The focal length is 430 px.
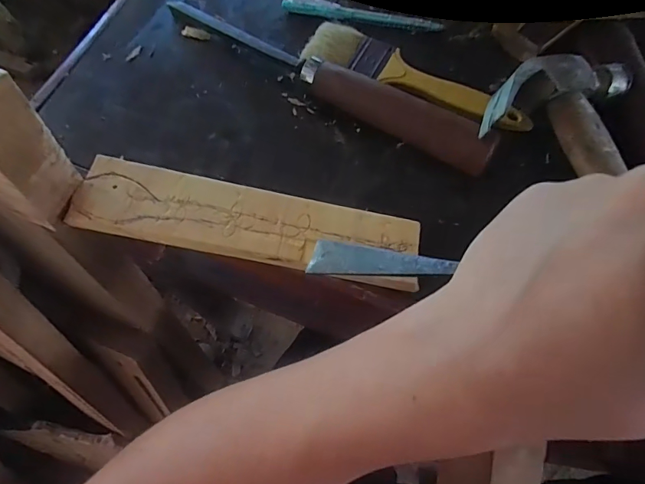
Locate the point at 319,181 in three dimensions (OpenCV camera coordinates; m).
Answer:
(-0.002, -0.043, 0.312)

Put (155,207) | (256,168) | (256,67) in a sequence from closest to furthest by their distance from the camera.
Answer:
(155,207)
(256,168)
(256,67)

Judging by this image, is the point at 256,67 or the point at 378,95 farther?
the point at 256,67

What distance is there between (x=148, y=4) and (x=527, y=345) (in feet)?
1.350

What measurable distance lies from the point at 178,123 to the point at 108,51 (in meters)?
0.097

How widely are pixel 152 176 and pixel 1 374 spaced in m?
0.680

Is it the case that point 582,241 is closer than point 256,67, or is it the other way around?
point 582,241

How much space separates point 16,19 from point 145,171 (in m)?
1.545

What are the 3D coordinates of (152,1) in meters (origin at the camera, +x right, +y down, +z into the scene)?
(-0.151, -0.214, 0.385)

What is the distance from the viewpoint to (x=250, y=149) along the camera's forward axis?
32.5 cm

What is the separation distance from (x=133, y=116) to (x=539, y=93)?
29.6 centimetres

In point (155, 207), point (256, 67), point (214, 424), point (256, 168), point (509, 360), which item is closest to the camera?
point (509, 360)

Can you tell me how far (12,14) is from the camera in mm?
1386

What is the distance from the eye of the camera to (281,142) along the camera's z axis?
325 mm

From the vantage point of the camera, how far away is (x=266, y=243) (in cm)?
27.5

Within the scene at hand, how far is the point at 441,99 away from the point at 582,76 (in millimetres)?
89

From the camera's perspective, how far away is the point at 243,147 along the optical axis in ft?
1.070

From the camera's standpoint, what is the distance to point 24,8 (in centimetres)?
137.9

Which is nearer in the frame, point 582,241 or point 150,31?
point 582,241

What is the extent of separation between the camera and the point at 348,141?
0.324 metres

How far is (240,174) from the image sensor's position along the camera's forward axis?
0.316 m

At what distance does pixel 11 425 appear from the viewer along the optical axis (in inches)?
30.84

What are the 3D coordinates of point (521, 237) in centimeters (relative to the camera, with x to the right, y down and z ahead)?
(6.9, -0.1, 15.1)
